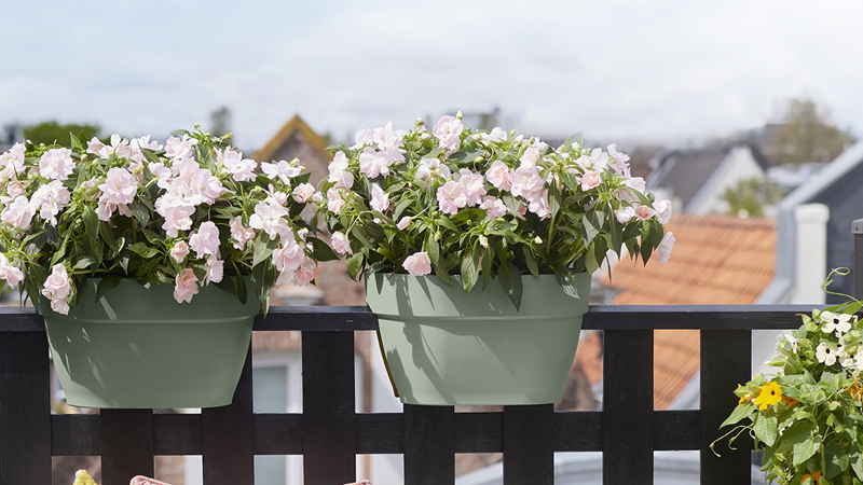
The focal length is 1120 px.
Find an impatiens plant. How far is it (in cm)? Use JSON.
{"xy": [484, 207], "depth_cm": 220.5}
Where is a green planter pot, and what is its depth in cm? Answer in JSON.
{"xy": [476, 340], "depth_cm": 228.3}
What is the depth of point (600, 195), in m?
2.229
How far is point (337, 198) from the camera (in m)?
2.250
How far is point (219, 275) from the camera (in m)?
2.212
